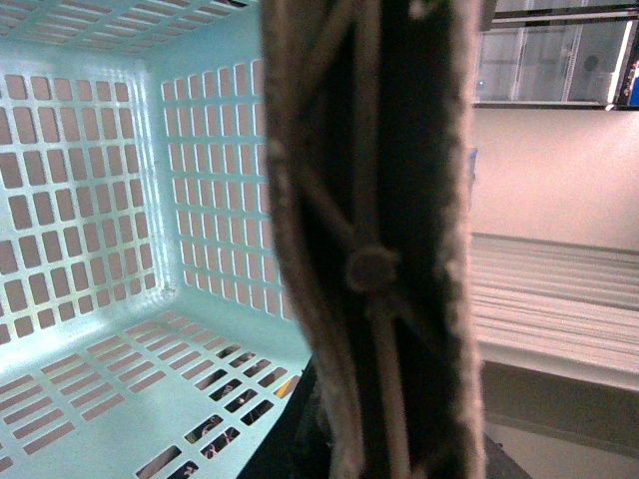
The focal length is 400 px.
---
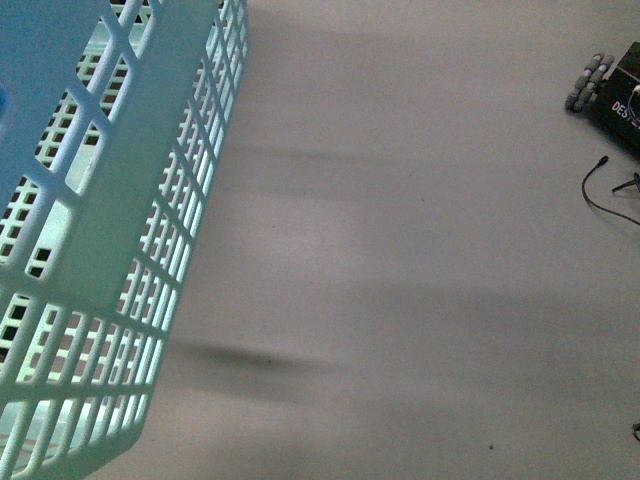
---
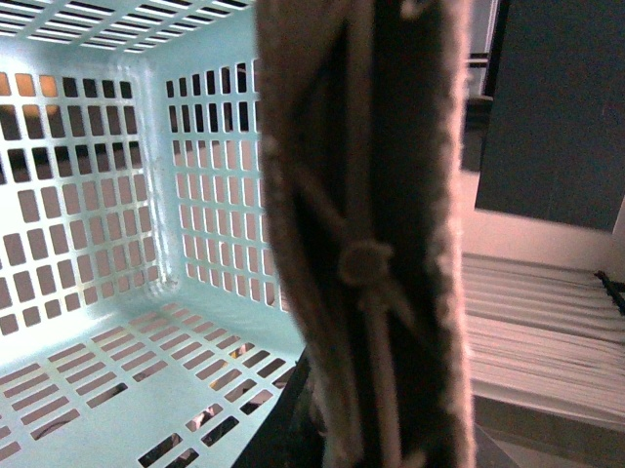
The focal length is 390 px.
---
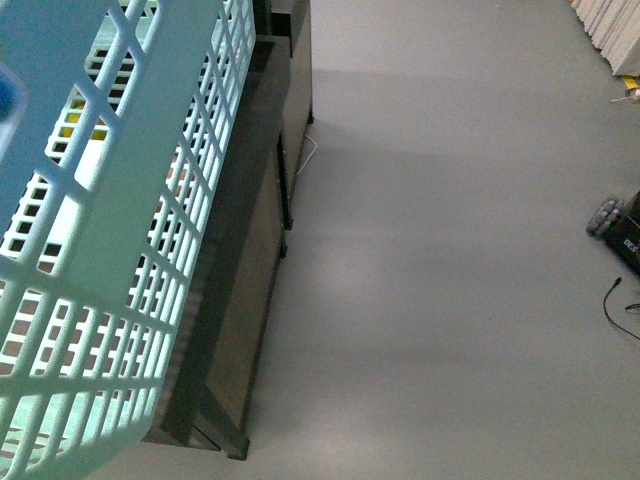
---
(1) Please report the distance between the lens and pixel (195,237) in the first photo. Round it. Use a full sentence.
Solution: Pixel (195,237) in the first photo lies at roughly 33 cm from the camera.
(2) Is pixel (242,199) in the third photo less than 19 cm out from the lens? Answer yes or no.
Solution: No.
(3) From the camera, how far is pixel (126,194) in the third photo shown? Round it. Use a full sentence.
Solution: The camera is separated from pixel (126,194) in the third photo shown by 31 cm.
